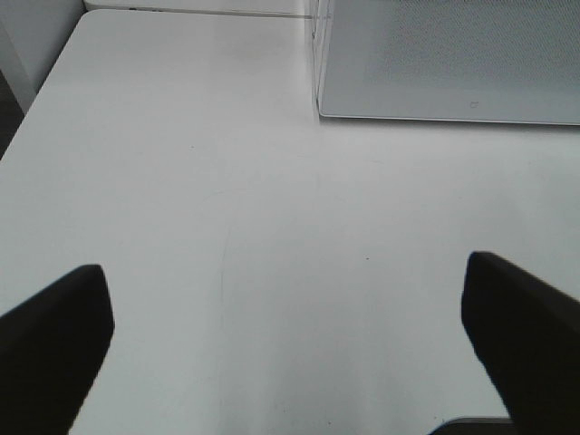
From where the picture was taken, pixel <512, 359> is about 0.103 metres away.
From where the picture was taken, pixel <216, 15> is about 0.696 metres away.
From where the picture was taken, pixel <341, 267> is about 0.414 metres away.
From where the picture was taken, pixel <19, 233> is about 0.423 metres away.
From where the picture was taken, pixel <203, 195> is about 0.463 metres away.
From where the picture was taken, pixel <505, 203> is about 0.474 metres away.
